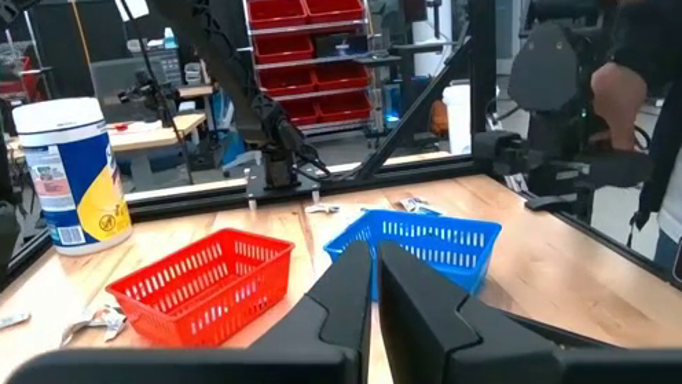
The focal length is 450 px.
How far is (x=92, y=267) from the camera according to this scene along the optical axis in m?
0.604

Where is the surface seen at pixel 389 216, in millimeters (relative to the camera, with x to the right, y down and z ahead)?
(55, 28, 508)

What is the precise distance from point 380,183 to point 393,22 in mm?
2946

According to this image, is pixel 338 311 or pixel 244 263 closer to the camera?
pixel 338 311

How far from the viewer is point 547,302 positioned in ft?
1.384

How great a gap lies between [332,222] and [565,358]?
63.0cm

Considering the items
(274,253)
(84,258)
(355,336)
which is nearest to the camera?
(355,336)

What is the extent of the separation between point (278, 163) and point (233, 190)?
0.366ft

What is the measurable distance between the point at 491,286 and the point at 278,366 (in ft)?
1.496

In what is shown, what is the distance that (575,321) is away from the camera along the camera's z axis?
392mm

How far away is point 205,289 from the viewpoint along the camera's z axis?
0.488m

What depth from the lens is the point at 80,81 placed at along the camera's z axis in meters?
3.193

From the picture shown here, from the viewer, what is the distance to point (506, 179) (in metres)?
0.739

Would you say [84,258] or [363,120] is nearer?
[84,258]

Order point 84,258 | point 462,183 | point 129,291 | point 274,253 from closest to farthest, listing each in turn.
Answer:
point 129,291 < point 274,253 < point 84,258 < point 462,183

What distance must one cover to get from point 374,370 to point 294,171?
46.4cm

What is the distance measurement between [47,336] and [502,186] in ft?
2.173

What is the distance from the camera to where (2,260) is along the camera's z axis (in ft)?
1.363

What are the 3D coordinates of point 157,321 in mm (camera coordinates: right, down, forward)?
(-156, 110, 376)

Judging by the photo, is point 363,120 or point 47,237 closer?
point 47,237

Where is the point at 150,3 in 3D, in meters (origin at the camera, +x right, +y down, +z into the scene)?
(-0.246, -0.243, 0.564)

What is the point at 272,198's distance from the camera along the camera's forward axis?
2.540ft

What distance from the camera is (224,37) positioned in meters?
0.626
